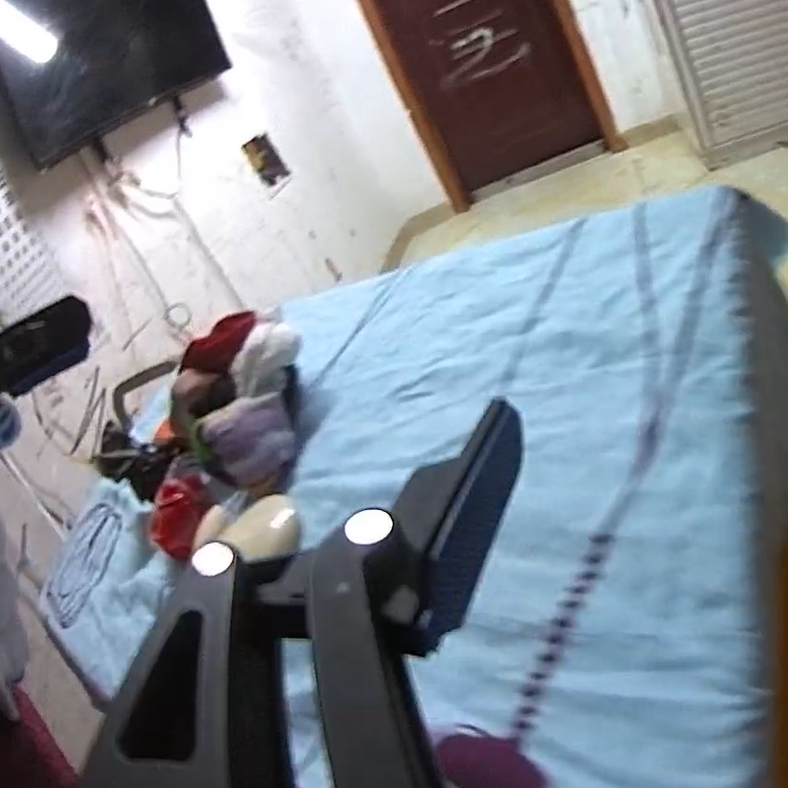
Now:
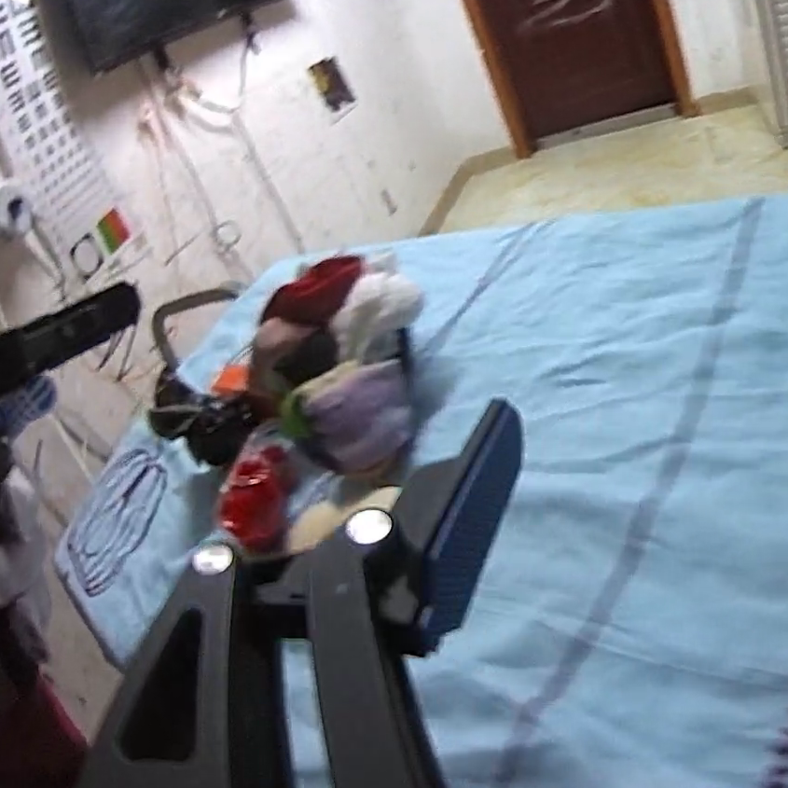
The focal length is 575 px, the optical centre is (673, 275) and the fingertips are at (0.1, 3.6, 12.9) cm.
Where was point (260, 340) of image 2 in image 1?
[177, 388]
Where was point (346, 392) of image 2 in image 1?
[235, 419]
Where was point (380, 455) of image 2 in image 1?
[267, 470]
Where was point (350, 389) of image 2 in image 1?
[238, 417]
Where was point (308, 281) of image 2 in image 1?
[212, 335]
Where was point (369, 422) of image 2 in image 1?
[254, 443]
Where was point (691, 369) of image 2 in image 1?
[499, 373]
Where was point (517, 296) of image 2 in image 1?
[383, 331]
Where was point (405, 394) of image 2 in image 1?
[287, 420]
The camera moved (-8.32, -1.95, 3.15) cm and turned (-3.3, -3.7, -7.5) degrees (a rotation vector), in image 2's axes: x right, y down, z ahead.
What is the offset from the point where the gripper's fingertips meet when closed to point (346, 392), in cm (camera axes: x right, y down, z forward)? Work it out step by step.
Same point in image 1: (235, 419)
Lens distortion: too large to triangulate
Depth ≈ 22.9 cm
Right of the camera ≈ -15.0 cm
Down from the camera ≈ 5.3 cm
Offset = (right, down, depth) − fingertips = (-15.0, 5.3, 22.9) − (0.1, 3.6, 12.9) = (-15.1, 1.7, 10.0) cm
Between the fingers? no
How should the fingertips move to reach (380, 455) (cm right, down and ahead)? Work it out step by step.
Same point in image 1: (267, 470)
Lens distortion: too large to triangulate
Depth ≈ 23.0 cm
Right of the camera ≈ -13.5 cm
Down from the camera ≈ 8.3 cm
Offset = (right, down, depth) − fingertips = (-13.5, 8.3, 23.0) − (0.1, 3.6, 12.9) = (-13.6, 4.7, 10.1) cm
Between the fingers? no
